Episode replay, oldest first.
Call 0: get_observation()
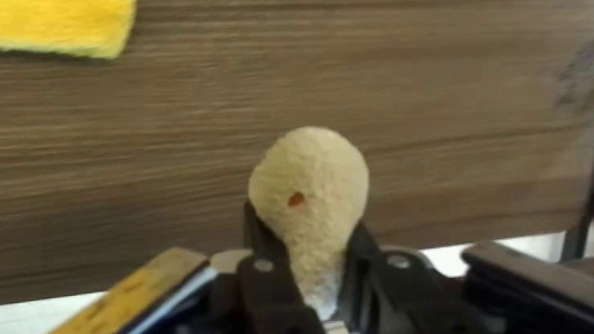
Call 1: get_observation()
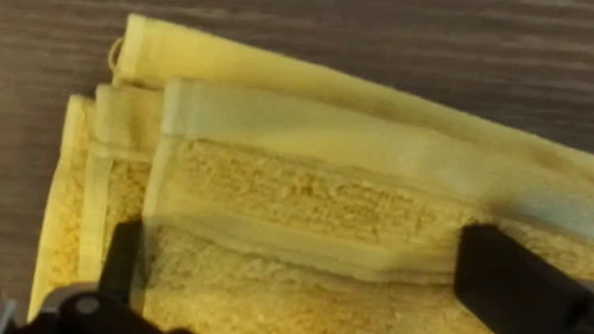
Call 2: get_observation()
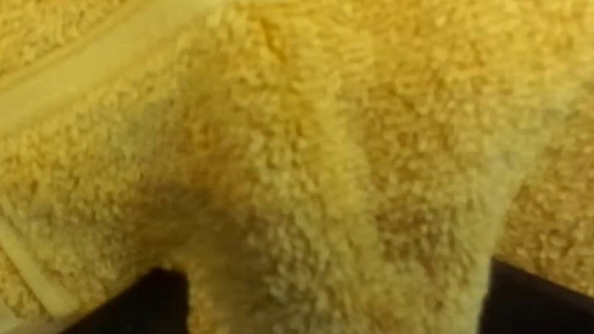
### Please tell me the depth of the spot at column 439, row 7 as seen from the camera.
Approx. 0.131m.

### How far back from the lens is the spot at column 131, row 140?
Approx. 0.124m.

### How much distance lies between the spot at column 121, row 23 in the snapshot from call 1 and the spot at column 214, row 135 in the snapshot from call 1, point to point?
Approx. 0.039m.

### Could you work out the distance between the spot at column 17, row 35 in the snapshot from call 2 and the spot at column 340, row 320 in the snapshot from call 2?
Approx. 0.093m.

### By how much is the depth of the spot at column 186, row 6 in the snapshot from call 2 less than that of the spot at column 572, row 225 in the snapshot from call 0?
0.268m.

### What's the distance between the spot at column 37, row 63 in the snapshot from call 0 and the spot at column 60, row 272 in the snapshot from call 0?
Approx. 0.106m.

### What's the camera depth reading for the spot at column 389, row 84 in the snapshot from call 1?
Approx. 0.154m.

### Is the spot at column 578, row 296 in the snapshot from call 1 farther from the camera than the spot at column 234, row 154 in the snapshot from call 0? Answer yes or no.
No.

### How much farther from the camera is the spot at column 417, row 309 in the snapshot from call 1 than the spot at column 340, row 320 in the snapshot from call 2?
0.030m.

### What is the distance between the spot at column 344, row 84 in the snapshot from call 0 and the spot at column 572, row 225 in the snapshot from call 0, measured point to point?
Approx. 0.183m.

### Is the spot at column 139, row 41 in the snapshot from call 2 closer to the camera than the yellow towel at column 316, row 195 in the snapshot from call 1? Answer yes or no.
Yes.

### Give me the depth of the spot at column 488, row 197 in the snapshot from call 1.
Approx. 0.153m.

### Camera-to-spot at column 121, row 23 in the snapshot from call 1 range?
Approx. 0.146m.

